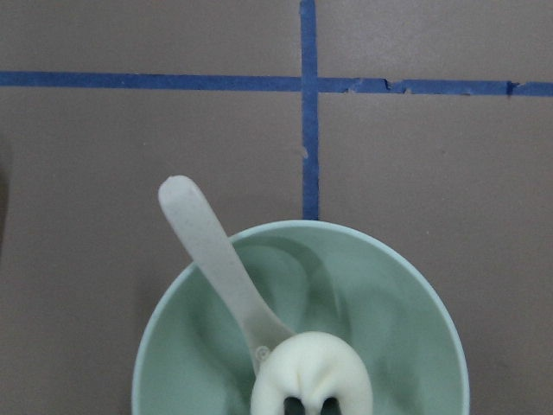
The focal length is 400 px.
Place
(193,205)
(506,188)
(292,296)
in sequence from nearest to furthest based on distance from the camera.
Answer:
1. (193,205)
2. (292,296)
3. (506,188)

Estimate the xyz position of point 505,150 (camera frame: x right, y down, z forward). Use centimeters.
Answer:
(13.8, -3.3, 24.1)

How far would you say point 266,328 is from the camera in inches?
7.19

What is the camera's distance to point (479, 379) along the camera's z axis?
21.7 cm

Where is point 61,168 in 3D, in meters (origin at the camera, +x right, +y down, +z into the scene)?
(-0.124, -0.022, 0.230)

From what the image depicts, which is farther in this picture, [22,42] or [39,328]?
[22,42]

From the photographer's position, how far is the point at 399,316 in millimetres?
190

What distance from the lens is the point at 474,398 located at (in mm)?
215

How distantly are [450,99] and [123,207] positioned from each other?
0.206 metres

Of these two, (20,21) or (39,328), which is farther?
(20,21)

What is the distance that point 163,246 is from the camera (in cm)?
22.4

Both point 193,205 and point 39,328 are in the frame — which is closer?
point 193,205

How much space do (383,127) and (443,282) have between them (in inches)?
3.80

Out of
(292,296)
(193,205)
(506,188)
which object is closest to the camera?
(193,205)

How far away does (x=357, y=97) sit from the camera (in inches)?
9.60

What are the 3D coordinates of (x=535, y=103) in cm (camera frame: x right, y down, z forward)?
(16.0, -6.4, 24.7)

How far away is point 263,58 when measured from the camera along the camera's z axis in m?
0.247

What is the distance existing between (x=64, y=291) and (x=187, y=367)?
0.084 metres

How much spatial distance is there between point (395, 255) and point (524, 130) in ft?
0.463

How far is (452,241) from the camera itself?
230mm

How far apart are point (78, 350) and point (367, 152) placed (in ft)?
0.640

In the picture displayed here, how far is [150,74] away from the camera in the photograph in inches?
9.53

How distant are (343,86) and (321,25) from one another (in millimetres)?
43
